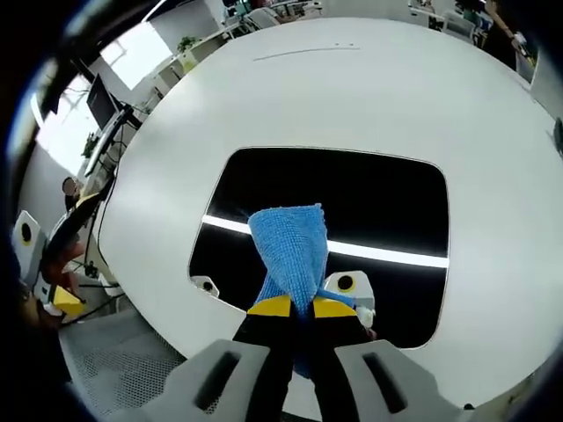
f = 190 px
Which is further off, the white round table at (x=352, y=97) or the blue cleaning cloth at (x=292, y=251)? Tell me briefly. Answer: It would be the white round table.
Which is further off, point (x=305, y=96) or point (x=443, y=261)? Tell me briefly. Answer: It would be point (x=305, y=96).
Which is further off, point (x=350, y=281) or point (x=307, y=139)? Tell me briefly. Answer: It would be point (x=307, y=139).
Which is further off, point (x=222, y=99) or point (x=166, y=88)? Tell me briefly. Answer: It would be point (x=166, y=88).
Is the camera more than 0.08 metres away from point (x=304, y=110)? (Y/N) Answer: Y
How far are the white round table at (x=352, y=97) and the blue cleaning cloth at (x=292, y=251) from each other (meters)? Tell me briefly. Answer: They're about 0.204 metres apart.
